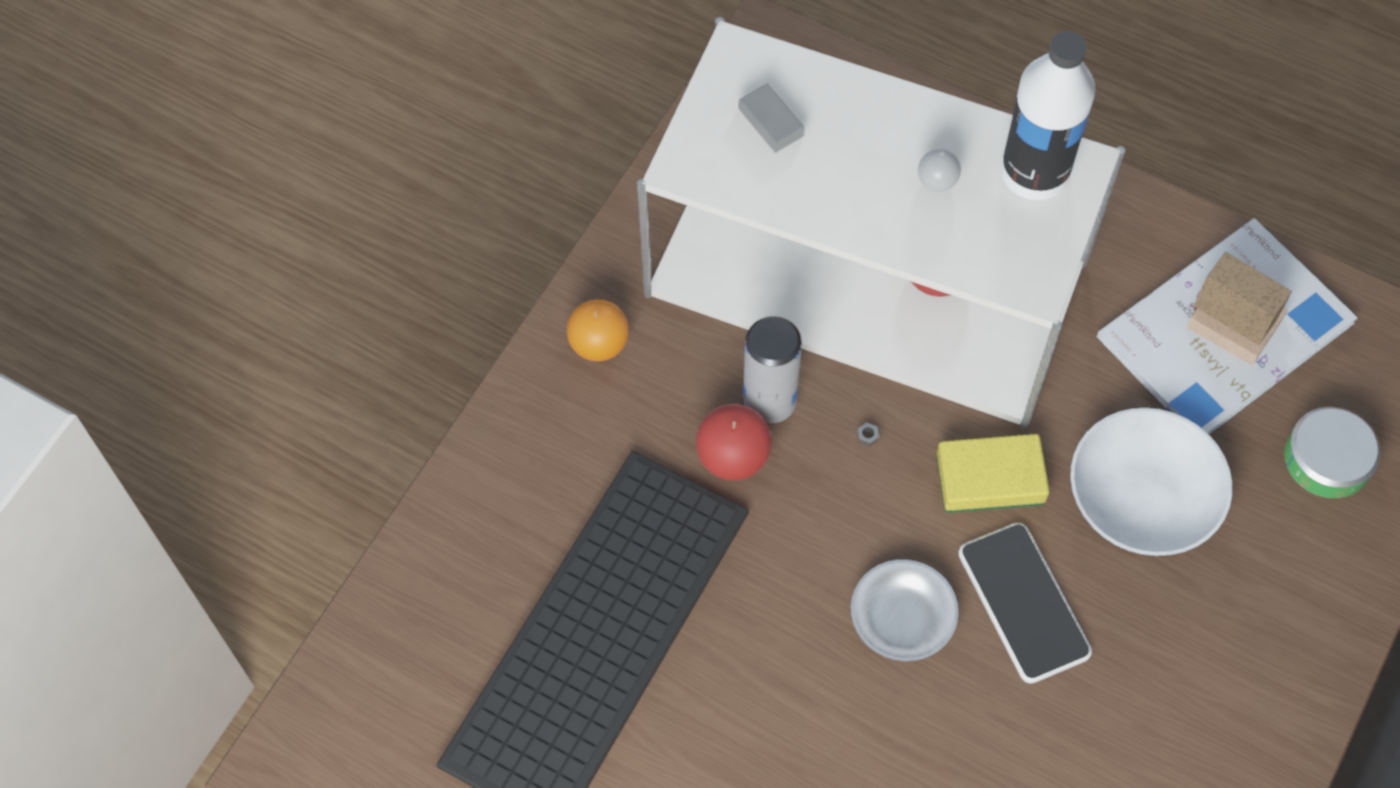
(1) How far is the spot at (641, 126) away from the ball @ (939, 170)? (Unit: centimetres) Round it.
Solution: roughly 140 centimetres
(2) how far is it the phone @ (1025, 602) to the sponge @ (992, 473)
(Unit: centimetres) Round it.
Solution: 13 centimetres or so.
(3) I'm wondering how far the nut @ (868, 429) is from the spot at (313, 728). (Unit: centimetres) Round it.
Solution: It's about 60 centimetres.
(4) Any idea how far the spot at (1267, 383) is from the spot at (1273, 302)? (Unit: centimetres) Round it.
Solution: That's roughly 9 centimetres.
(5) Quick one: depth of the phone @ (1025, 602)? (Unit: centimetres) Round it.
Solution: Somewhere near 192 centimetres.
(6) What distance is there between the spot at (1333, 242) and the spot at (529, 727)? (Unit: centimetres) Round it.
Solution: My estimate is 175 centimetres.
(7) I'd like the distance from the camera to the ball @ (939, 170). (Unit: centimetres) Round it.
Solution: That's 185 centimetres.
